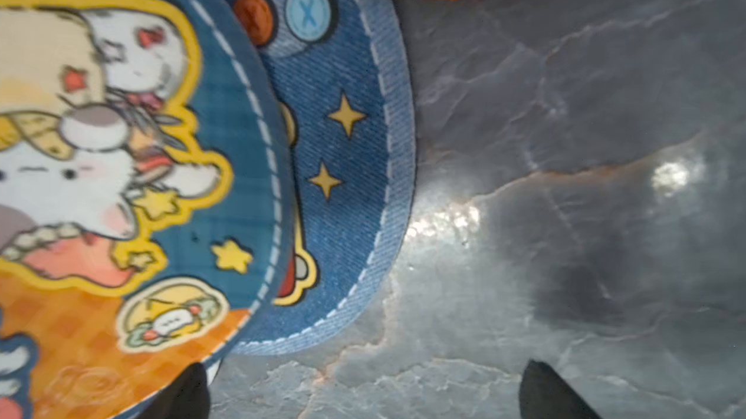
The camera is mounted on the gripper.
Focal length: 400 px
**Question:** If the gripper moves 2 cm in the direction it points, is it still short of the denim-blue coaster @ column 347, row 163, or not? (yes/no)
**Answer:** yes

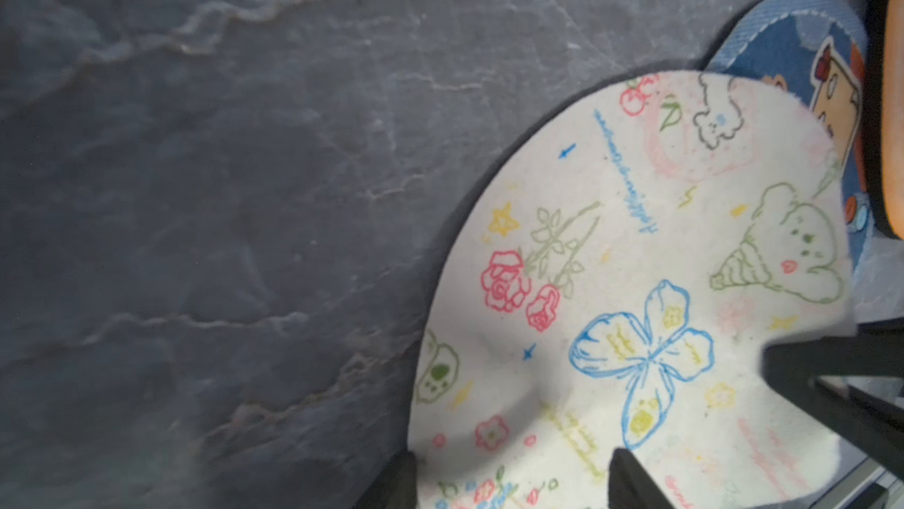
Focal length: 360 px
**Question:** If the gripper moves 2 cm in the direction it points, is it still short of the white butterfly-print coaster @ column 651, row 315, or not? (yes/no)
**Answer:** yes

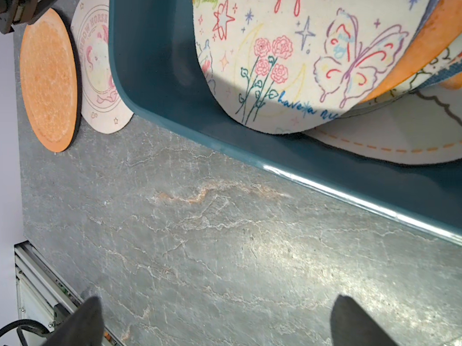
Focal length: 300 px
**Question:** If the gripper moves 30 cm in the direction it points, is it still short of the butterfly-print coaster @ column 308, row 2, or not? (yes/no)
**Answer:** no

